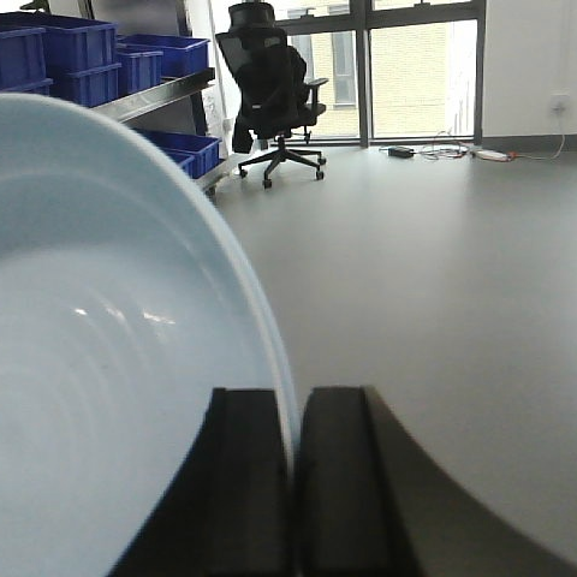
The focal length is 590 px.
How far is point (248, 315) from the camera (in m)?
0.142
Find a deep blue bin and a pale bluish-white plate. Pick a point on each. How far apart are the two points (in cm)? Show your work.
Deep blue bin: pixel (142, 65), depth ≈ 263.6 cm
Pale bluish-white plate: pixel (83, 295), depth ≈ 16.7 cm
Gap in the image plane ≈ 108.4 cm
Depth gap = 263.6 − 16.7 = 246.9 cm
Total distance = √(gap in the image plane² + depth gap²) = √(108.4² + 246.9²) = 269.6 cm
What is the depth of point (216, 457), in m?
0.091
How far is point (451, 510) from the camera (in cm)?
7.6
